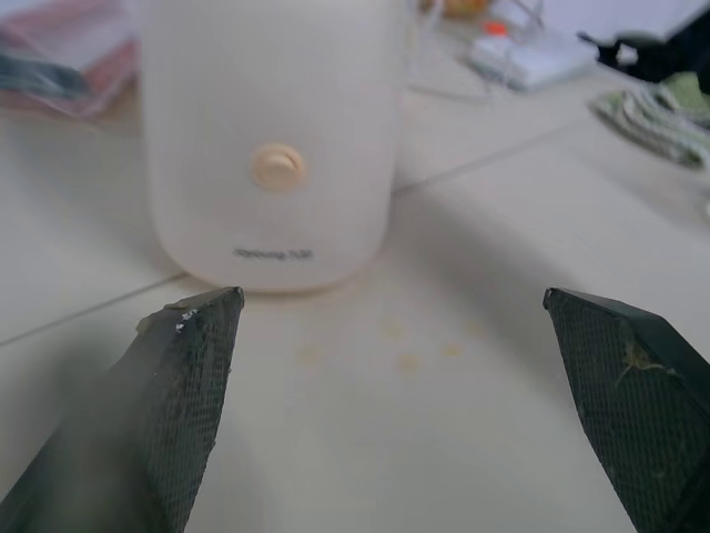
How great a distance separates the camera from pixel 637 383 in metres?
0.07

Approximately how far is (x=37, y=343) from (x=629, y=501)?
226 mm

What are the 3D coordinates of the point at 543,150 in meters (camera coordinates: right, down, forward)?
(0.172, -0.109, 0.413)

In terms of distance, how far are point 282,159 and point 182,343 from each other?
0.14m

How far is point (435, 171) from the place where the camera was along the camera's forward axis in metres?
0.35

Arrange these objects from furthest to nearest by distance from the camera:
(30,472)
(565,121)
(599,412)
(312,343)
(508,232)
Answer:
(565,121), (508,232), (312,343), (599,412), (30,472)

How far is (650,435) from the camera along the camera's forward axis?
66 mm

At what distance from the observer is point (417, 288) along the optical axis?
0.26 meters

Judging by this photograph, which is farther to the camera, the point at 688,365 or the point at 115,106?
the point at 115,106

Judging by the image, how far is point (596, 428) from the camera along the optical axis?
79mm

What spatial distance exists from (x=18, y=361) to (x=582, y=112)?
54.4cm

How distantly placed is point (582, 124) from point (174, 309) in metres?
0.50

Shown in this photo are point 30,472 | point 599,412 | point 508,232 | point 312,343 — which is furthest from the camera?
point 508,232

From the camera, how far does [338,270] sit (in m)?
0.25

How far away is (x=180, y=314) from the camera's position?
74 mm

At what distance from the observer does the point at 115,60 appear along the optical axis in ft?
1.13

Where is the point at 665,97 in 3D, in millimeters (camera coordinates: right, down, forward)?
(343, -190, 492)

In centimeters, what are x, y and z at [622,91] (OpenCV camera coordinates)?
(30.8, -20.5, 51.4)

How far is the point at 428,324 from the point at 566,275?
0.363ft

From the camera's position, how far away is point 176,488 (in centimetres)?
6.3

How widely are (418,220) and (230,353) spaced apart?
227 millimetres

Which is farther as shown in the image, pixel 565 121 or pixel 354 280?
pixel 565 121

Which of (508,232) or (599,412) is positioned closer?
(599,412)
